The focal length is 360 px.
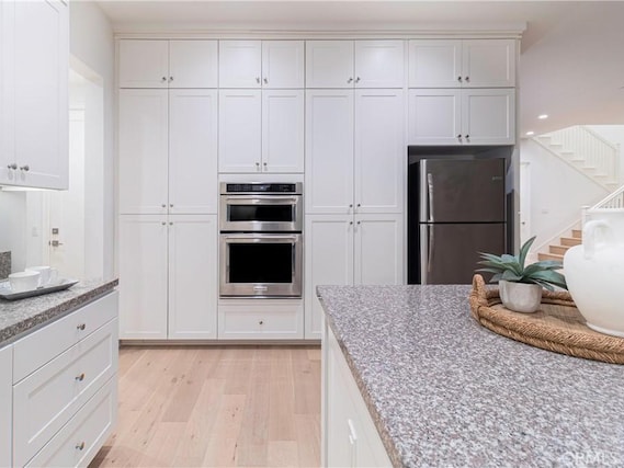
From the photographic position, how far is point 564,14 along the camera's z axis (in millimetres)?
3023

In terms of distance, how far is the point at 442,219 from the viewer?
2914 mm

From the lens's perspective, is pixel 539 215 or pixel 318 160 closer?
pixel 318 160

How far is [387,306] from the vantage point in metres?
1.09

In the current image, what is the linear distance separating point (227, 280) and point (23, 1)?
2105 millimetres

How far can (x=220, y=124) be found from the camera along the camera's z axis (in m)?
2.96

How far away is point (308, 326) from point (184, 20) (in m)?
2.71

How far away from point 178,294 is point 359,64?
8.06 ft

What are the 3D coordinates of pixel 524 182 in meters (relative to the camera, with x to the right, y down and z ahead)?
(4.61, -1.12, 8.02)

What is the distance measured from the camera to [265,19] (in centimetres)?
287

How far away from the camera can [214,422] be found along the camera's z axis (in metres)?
1.95

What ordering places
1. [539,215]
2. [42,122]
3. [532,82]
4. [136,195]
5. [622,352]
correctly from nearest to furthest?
[622,352]
[42,122]
[136,195]
[532,82]
[539,215]

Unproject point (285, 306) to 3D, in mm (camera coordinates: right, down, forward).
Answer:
(-227, 614, 3032)

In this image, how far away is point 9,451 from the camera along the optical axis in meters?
1.00

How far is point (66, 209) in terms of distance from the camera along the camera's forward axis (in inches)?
144

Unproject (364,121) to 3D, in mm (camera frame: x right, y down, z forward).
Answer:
(437, -947, 3027)

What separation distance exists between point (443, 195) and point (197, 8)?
240cm

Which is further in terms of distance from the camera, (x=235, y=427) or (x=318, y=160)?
(x=318, y=160)

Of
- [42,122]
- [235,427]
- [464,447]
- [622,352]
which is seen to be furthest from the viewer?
[235,427]

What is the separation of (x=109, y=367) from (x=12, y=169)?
0.94 m

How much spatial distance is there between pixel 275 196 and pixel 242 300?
0.92 metres

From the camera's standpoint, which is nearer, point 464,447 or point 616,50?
point 464,447

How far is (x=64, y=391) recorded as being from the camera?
1.26 meters
